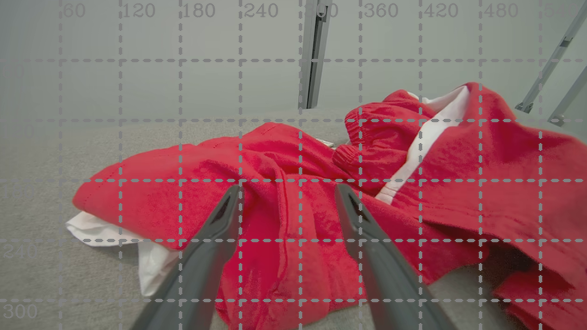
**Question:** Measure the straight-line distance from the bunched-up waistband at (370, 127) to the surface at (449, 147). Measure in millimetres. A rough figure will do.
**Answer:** Around 67 millimetres.

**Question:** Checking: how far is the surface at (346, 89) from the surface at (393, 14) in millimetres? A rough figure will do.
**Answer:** Around 231 millimetres.

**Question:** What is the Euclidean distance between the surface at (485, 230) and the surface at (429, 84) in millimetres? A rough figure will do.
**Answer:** Around 841 millimetres.

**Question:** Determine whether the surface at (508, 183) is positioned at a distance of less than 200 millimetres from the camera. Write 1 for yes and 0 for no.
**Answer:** 1

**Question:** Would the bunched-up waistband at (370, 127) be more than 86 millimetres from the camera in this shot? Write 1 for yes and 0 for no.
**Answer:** 1

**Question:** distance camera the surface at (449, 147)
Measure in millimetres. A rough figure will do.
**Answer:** Around 159 millimetres.

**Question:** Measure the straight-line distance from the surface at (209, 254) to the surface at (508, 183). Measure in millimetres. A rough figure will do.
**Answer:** Around 181 millimetres.

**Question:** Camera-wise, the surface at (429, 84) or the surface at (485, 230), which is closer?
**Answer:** The surface at (485, 230).

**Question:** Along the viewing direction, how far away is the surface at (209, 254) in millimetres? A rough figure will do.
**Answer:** Around 70 millimetres.

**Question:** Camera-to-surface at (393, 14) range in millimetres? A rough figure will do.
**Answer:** Around 635 millimetres.

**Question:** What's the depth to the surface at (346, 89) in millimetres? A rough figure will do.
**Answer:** Around 732 millimetres.

